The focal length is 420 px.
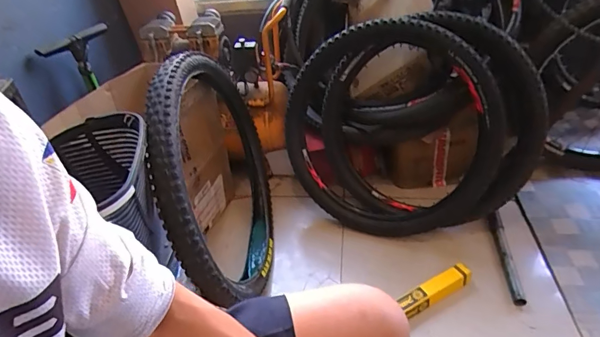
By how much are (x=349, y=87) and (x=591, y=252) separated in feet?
2.945

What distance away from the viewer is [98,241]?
1.065ft

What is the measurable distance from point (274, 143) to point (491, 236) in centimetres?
77.2

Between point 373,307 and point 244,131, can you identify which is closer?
point 373,307

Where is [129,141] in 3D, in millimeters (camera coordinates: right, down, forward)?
(-362, -58, 880)

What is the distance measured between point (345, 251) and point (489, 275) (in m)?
0.430

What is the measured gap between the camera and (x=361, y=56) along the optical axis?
127.5 centimetres

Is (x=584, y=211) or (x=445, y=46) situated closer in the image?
(x=445, y=46)

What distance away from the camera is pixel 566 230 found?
1336 millimetres

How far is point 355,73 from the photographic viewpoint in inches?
53.08

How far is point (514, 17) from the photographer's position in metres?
1.243

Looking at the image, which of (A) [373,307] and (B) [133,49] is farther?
(B) [133,49]

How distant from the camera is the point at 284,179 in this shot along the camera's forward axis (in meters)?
1.602

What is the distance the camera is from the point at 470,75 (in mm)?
1162

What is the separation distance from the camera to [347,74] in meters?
1.369

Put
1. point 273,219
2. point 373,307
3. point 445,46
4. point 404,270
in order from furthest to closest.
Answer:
point 273,219 → point 404,270 → point 445,46 → point 373,307

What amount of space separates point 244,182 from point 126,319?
1.274 metres

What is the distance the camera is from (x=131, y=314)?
0.345m

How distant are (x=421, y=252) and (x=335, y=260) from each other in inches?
10.69

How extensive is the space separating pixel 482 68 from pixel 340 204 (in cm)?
58.9

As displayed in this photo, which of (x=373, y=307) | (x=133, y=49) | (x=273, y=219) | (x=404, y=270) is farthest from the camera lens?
(x=133, y=49)

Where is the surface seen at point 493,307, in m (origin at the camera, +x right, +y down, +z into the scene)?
(0.530, 0.382, 1.139)

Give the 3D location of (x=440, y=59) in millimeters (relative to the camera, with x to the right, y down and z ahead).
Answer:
(401, -312, 1188)
